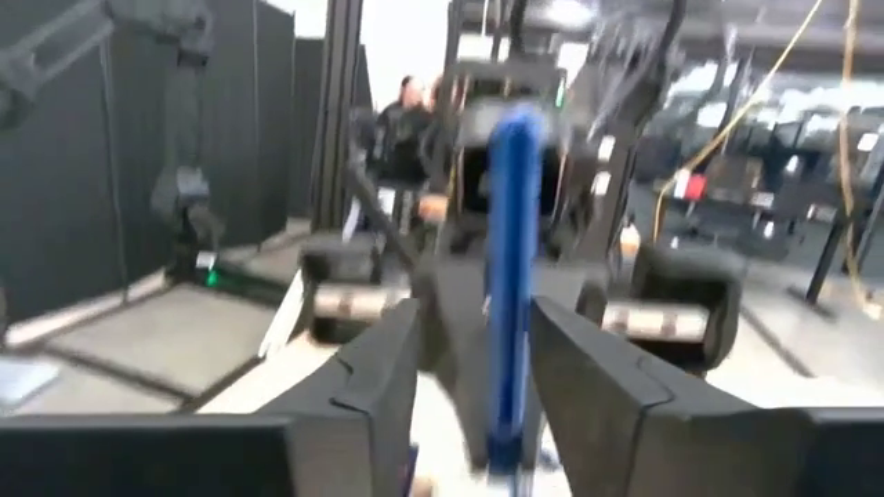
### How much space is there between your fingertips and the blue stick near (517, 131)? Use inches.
1.8 inches

